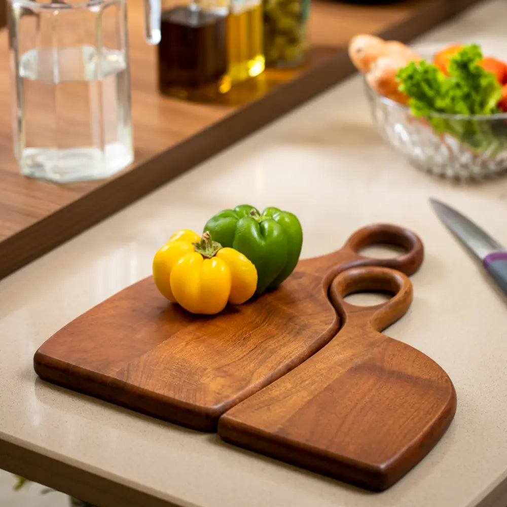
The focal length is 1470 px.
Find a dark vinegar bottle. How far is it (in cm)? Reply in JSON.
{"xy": [193, 52], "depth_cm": 149.0}
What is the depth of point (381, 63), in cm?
142.9
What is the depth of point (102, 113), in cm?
133.5
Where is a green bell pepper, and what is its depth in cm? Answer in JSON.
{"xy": [261, 241], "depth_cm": 116.4}
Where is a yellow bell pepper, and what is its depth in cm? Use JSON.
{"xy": [202, 274], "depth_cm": 113.6}
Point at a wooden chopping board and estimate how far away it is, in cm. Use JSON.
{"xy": [213, 346], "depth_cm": 112.1}
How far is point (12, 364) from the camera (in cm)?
113.9
